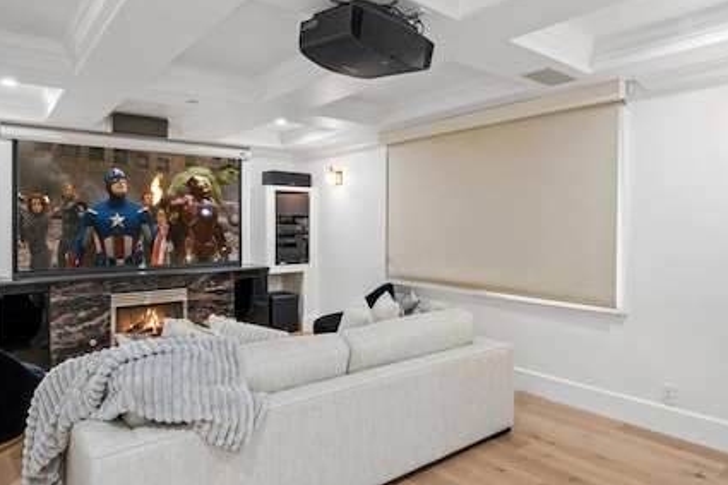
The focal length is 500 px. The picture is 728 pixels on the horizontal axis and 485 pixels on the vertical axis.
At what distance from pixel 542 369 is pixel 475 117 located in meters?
2.15

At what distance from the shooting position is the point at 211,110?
446 centimetres

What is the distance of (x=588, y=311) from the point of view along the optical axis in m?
3.70

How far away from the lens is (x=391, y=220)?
541 centimetres

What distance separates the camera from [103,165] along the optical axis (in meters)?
5.27

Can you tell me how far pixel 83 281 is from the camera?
4940mm

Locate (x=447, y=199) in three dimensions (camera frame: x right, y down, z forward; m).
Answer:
(0.79, -0.41, 4.70)

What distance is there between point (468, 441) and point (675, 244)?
1857 mm

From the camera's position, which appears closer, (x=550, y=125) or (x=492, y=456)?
(x=492, y=456)

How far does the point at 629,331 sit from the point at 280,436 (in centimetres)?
257

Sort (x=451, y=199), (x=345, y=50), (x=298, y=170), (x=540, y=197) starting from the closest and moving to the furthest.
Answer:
(x=345, y=50) → (x=540, y=197) → (x=451, y=199) → (x=298, y=170)

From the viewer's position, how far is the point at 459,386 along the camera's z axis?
9.72 ft

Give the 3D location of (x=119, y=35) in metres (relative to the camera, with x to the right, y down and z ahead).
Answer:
(-1.28, -1.09, 2.62)

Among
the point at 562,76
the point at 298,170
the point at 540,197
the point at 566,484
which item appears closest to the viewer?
the point at 566,484

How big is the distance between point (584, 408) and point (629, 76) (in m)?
2.37

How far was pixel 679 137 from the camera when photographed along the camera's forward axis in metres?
3.21

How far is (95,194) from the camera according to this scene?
525 cm

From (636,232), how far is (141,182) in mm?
4801

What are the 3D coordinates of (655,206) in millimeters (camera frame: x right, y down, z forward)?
(1972, -248, 3346)

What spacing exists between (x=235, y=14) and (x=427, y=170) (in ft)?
8.44

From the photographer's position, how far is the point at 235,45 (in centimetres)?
329

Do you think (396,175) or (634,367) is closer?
(634,367)

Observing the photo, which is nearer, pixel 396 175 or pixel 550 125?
pixel 550 125
